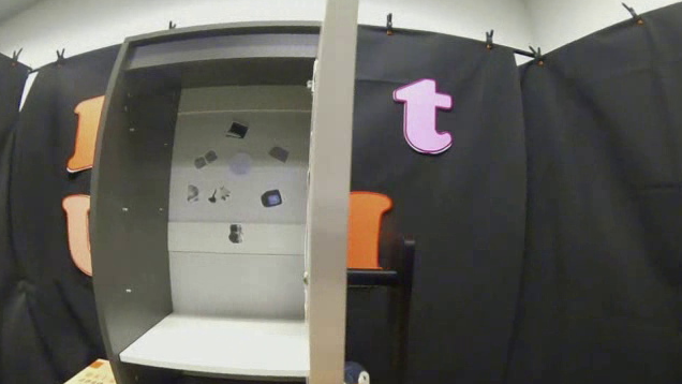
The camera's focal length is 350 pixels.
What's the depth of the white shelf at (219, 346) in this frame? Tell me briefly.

The white shelf at (219, 346) sits 20.9in from the camera.

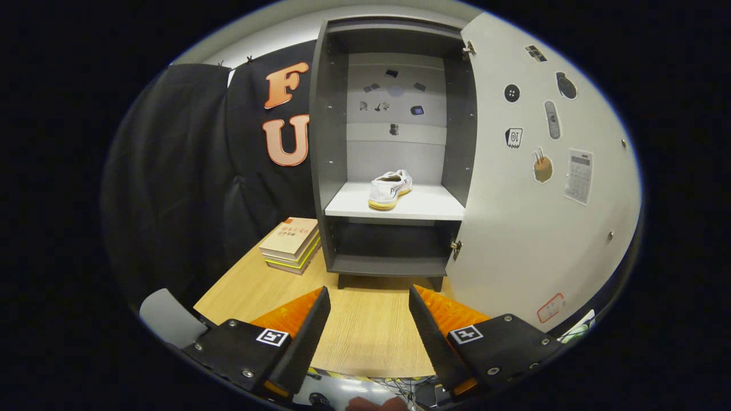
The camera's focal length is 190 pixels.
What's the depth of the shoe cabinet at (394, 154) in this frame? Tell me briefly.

The shoe cabinet at (394, 154) sits 24.8in from the camera.

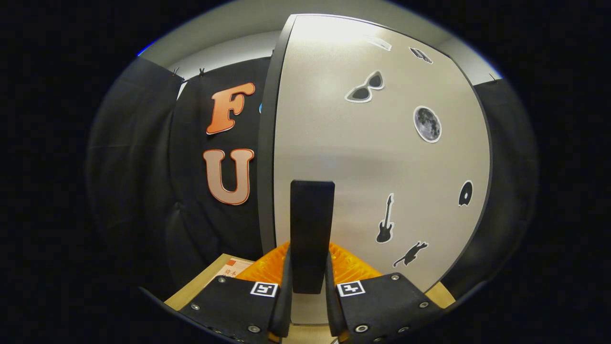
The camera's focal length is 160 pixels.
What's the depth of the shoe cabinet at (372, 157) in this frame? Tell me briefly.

The shoe cabinet at (372, 157) sits 5.3in from the camera.

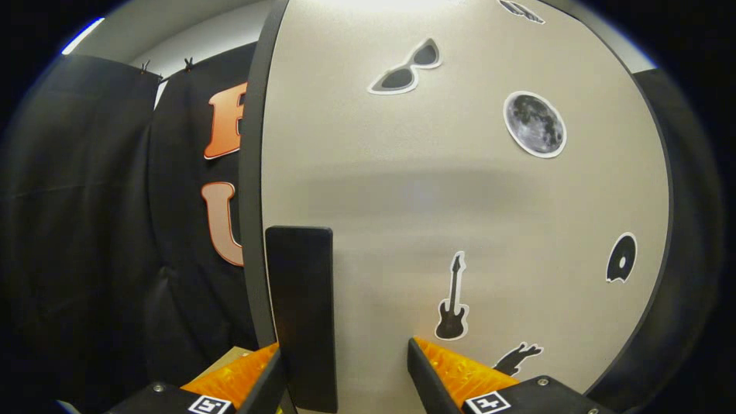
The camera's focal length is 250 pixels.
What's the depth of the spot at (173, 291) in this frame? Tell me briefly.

The spot at (173, 291) sits 26.3in from the camera.

